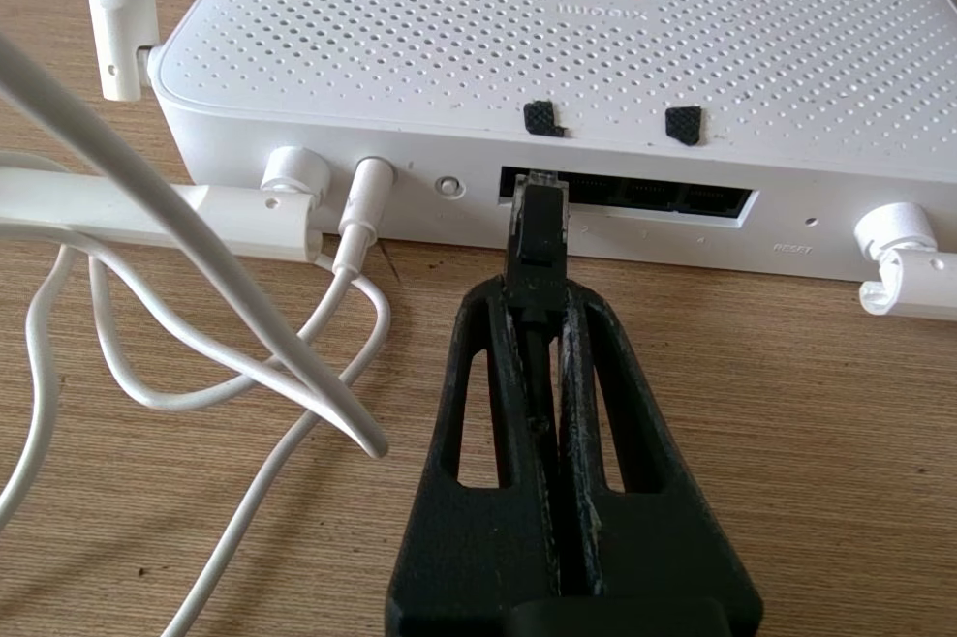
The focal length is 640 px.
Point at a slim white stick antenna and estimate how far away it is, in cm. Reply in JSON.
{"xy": [124, 31], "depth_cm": 14.6}
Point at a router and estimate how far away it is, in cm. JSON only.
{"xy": [864, 111], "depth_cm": 13.5}
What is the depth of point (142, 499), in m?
0.11
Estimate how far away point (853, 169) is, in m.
0.13
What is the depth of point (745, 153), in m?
0.13
